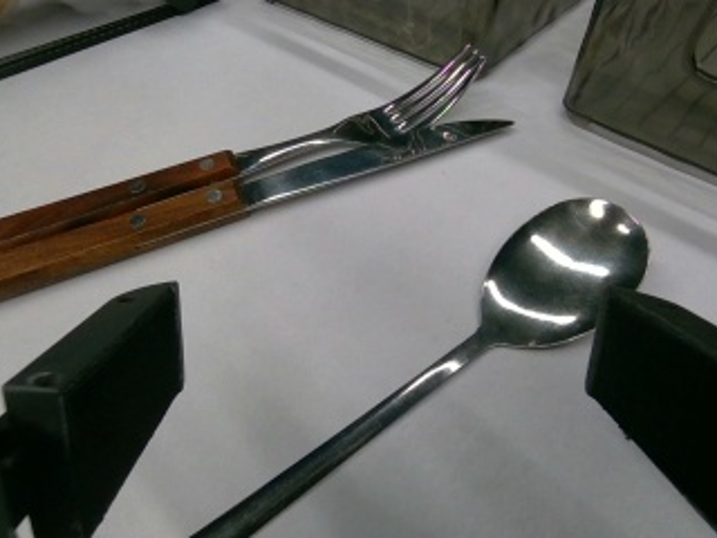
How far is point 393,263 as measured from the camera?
15.8cm

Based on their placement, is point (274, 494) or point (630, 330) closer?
point (630, 330)

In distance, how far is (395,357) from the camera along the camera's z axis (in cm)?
13.9

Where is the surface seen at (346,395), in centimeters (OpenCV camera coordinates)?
(-0.4, 3.5, 13.3)

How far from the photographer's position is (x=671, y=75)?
0.160 meters

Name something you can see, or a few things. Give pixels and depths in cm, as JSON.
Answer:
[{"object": "fork", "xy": [399, 110], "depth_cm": 19.7}, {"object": "knife", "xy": [332, 173], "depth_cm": 17.8}, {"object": "spoon", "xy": [534, 279], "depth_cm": 13.9}]

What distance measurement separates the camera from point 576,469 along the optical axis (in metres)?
0.119

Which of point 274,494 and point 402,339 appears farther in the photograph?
point 402,339

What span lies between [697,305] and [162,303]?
14.6 centimetres

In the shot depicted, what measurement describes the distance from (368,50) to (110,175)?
0.131m

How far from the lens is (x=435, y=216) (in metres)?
0.169

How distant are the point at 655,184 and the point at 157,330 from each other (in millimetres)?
170

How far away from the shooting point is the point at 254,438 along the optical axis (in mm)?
127

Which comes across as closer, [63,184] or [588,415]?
[588,415]

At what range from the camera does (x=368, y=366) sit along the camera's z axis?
0.137 metres

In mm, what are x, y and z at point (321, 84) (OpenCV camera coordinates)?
(-17, -84, 220)

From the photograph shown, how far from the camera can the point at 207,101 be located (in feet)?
0.719

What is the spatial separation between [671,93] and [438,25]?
91 millimetres
